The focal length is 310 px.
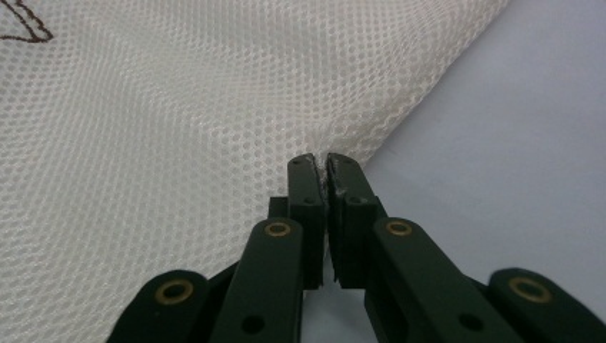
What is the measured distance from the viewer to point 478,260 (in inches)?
4.02

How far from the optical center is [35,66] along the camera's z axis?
0.168 meters

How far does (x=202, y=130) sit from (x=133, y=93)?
5.2 cm

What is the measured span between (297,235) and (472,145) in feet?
0.294

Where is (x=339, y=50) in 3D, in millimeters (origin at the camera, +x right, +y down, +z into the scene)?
(15, -50, 130)

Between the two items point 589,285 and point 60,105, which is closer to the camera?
point 589,285

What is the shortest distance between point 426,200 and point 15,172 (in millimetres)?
179

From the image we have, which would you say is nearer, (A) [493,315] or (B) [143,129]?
(A) [493,315]

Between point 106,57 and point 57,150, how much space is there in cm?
5.8

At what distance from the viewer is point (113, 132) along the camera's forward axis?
13.9 cm

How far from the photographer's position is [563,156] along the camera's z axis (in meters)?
0.116

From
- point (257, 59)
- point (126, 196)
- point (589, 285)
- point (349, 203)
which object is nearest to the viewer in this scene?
point (349, 203)

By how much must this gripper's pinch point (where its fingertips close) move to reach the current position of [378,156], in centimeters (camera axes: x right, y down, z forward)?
(1.7, -1.2, -0.5)

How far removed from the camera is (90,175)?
12.9 centimetres

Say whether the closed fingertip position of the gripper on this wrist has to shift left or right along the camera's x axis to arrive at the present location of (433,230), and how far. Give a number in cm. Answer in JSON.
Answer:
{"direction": "right", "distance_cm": 3.7}

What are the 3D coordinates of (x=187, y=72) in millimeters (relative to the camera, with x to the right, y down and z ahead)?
(-55, -48, 150)

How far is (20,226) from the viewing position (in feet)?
0.398

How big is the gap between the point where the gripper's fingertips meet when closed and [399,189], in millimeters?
28

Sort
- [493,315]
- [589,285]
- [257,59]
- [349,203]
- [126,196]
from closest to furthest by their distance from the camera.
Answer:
[493,315]
[349,203]
[589,285]
[126,196]
[257,59]

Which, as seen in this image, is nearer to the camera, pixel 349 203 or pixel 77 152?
pixel 349 203

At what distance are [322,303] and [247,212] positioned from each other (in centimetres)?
3.8

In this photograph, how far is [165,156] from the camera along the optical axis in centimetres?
12.3

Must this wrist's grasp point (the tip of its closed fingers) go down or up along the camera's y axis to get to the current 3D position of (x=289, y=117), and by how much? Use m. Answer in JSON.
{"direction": "up", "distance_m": 0.027}

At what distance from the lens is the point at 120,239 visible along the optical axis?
0.354 ft

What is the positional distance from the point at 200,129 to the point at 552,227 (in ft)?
0.431

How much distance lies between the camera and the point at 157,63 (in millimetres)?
158

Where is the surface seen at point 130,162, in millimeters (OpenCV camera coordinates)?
(-70, -4, 127)
